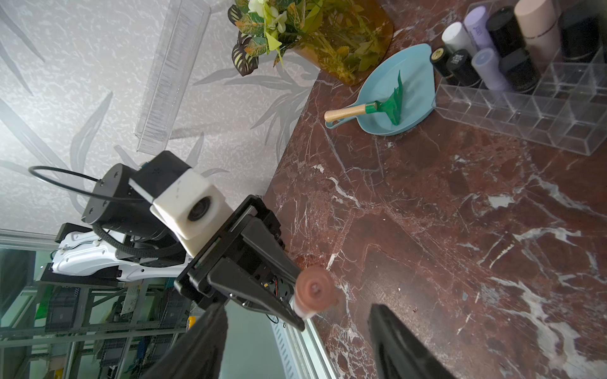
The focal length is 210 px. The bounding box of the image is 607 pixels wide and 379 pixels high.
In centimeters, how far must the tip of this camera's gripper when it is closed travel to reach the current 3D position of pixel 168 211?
8.8

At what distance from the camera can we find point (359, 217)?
1.284 ft

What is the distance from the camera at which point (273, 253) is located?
17.3 cm

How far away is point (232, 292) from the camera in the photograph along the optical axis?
16.4 cm

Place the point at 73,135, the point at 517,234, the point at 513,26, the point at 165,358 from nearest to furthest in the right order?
the point at 165,358 < the point at 513,26 < the point at 517,234 < the point at 73,135

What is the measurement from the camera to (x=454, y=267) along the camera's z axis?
256 millimetres

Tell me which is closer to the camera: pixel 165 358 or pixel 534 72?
pixel 165 358

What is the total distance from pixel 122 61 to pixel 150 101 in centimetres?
9.7

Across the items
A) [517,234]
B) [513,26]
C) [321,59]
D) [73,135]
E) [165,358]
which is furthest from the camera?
[73,135]

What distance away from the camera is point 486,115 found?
26.1 centimetres

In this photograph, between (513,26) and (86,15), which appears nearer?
(513,26)

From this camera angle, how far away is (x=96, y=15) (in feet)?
1.568

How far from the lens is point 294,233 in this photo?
0.551m

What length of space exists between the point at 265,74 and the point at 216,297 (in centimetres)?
62.7

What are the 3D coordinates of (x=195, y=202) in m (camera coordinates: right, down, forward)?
(-0.061, 0.007, 0.130)

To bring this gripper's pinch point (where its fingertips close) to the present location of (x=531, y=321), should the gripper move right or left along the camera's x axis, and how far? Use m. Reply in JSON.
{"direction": "right", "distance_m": 0.219}

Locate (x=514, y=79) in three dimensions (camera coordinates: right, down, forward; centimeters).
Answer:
(20.2, -9.6, 19.7)

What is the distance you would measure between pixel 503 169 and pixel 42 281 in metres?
0.646

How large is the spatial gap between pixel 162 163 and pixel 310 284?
11.4 cm

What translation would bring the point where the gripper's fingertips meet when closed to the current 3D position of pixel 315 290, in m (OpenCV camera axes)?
(0.008, -0.008, 0.003)

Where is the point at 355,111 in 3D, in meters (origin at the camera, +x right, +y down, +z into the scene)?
(0.114, -0.142, 0.410)

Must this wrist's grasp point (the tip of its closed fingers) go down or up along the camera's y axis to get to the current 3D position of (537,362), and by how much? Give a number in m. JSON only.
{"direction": "down", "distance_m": 0.093}

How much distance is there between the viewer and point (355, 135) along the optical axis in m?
0.450

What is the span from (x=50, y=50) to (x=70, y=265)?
1.562ft

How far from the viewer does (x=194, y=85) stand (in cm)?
60.0

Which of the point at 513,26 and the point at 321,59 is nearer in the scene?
the point at 513,26

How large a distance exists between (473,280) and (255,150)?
2.146 ft
